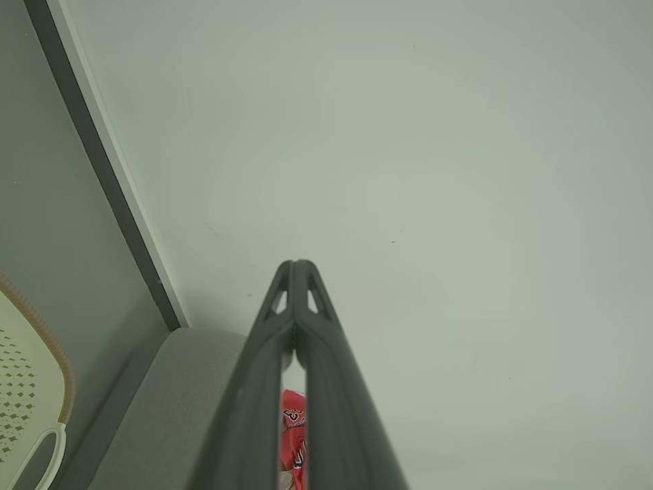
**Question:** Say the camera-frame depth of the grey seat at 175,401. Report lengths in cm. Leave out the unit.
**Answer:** 57.1

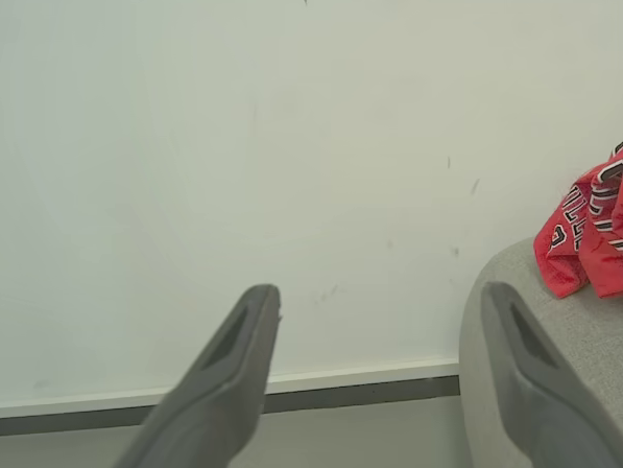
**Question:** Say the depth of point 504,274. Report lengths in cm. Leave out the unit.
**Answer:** 48.2

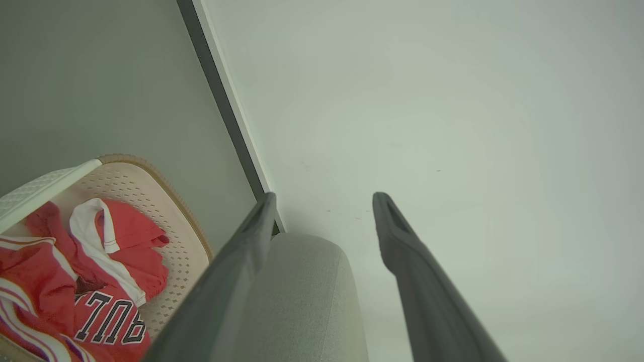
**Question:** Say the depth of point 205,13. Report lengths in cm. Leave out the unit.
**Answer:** 53.9

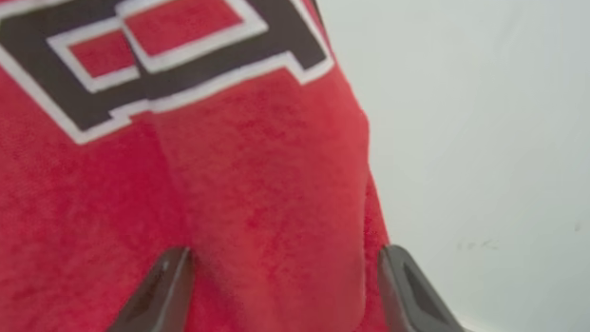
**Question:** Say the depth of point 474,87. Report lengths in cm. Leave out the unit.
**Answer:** 55.6

